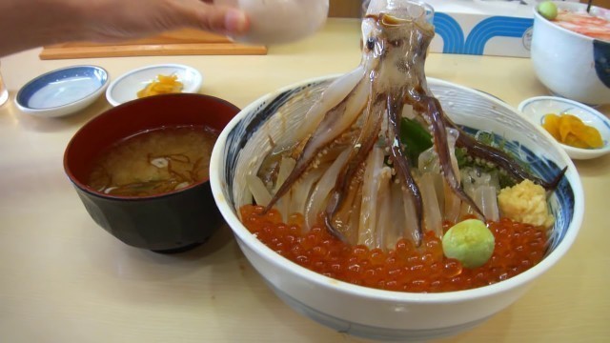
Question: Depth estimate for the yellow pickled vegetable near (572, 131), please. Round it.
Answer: 44 centimeters

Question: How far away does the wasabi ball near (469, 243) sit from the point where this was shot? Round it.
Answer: 29 centimeters

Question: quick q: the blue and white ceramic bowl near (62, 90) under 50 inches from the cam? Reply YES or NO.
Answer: YES

